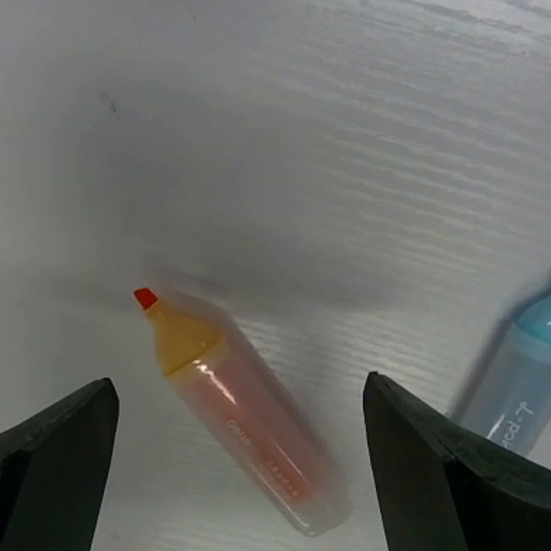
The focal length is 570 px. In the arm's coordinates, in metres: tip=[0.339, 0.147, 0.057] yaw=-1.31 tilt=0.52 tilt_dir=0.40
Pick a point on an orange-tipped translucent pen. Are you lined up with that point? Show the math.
Orange-tipped translucent pen: at (219, 375)
Spot straight below the gripper: (249, 343)
Gap right in the picture ≈ -0.008 m
Gap up in the picture ≈ -0.007 m
Picture right, in the arm's axes = (cos(yaw), sin(yaw)) = (cos(-1.31), sin(-1.31)) = (0.258, -0.966)
Picture up, in the arm's axes = (-sin(yaw), cos(yaw)) = (0.966, 0.258)
Move = gap right · picture right + gap up · picture up = -0.008 · (0.258, -0.966) + (-0.007) · (0.966, 0.258) = (-0.009, 0.006) m
New position = tip + move = (0.339, 0.147) + (-0.009, 0.006) = (0.330, 0.153) m
Distance to move = √((-0.009)² + 0.006²) = 0.011 m
Lined up (within 0.02 m)? 0.011 < 0.02, so yes
